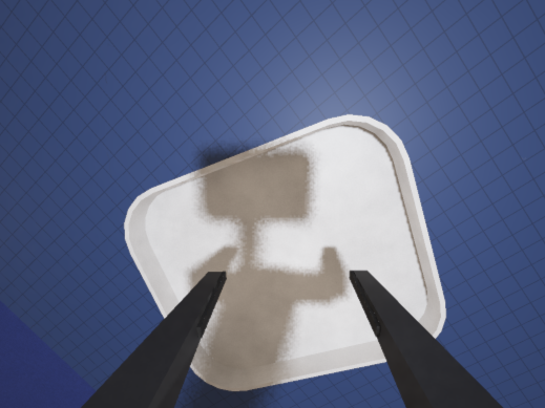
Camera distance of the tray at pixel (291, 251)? 187 millimetres
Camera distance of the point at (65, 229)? 217 millimetres
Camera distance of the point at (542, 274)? 165 millimetres
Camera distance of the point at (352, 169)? 168 millimetres
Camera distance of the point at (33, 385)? 1463 millimetres
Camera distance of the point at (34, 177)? 211 millimetres
